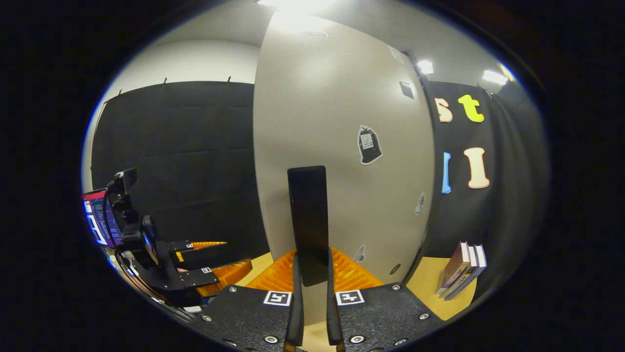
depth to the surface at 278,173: 12.3 cm
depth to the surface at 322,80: 12.8 cm
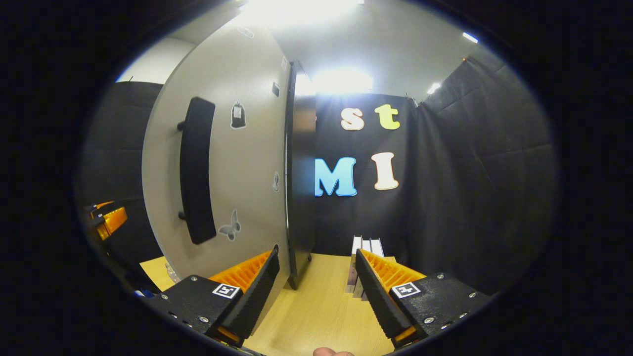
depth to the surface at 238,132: 21.1 cm
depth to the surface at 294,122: 41.5 cm
